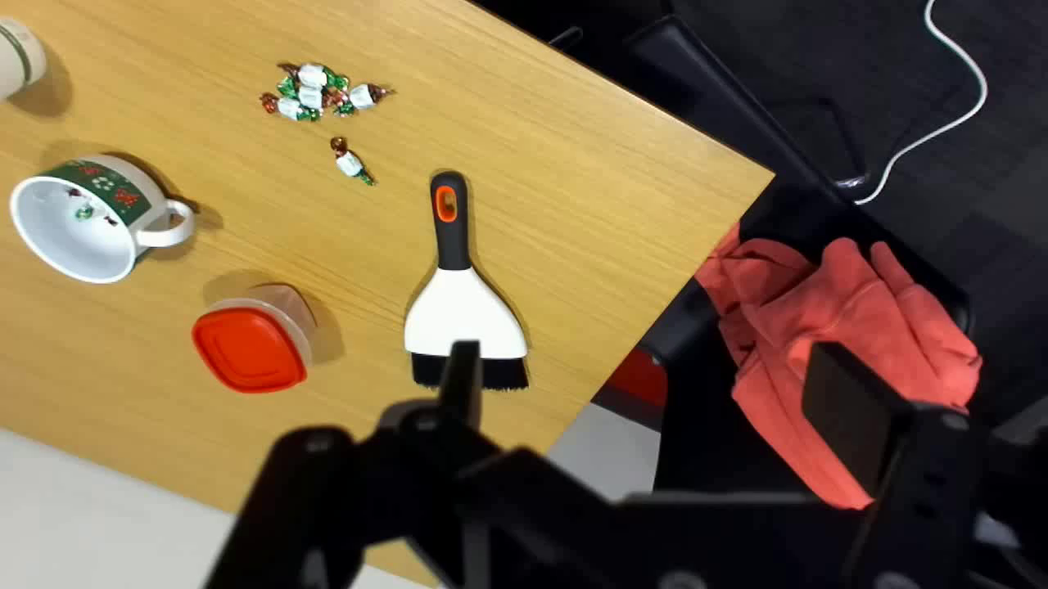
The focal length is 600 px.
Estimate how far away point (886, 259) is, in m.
0.689
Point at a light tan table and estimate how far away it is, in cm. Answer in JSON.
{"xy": [590, 213], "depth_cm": 61.8}
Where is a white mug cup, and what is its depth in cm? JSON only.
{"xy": [115, 189], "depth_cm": 59.2}
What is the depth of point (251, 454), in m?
0.915
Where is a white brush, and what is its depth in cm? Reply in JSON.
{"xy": [463, 314], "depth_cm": 70.0}
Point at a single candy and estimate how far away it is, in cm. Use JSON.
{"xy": [349, 164], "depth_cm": 60.5}
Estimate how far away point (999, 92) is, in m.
1.224
